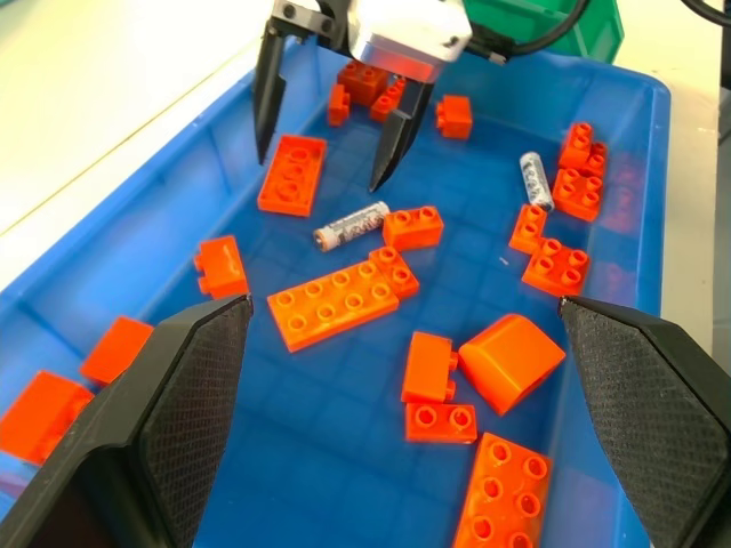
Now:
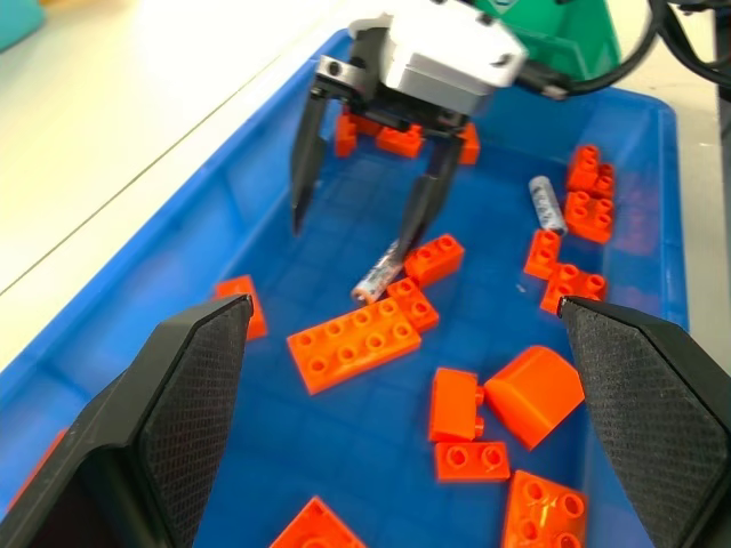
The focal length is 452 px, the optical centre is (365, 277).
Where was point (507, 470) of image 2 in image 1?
[475, 432]
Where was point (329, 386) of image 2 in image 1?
[308, 343]
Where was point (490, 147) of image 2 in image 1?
[484, 122]
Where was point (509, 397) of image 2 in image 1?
[483, 363]
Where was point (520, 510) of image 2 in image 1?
[484, 470]
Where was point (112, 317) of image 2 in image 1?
[94, 266]
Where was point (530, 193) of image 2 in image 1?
[521, 169]
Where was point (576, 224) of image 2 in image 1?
[563, 200]
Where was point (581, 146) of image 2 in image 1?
[576, 124]
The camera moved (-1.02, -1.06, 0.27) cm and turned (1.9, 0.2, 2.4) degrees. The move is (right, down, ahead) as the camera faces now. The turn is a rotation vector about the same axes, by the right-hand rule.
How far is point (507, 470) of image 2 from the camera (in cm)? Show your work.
In image 1: (475, 432)
Lens distortion: small
With the camera's turn undone = (475, 432) rotated by (-1.9, -0.2, -2.4) degrees = (481, 444)
Parallax in x = 481 - 507 = -26 px
Pixels from centre = 481 - 365 = 116 px
Depth = (focal length × move right - pixels from centre × move ahead) / parallax = (452 × (-1.02) - 116 × 0.27) / (-26) = (-461.04 - 31.32) / (-26) = -492.36 / (-26) = 18.9 cm
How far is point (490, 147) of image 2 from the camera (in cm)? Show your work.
In image 1: (484, 122)
Lens distortion: small
With the camera's turn undone = (484, 122) rotated by (-1.9, -0.2, -2.4) degrees = (475, 134)
Parallax in x = 475 - 490 = -15 px
Pixels from centre = 475 - 365 = 110 px
Depth = (focal length × move right - pixels from centre × move ahead) / parallax = (452 × (-1.02) - 110 × 0.27) / (-15) = (-461.04 - 29.7) / (-15) = -490.74 / (-15) = 32.7 cm
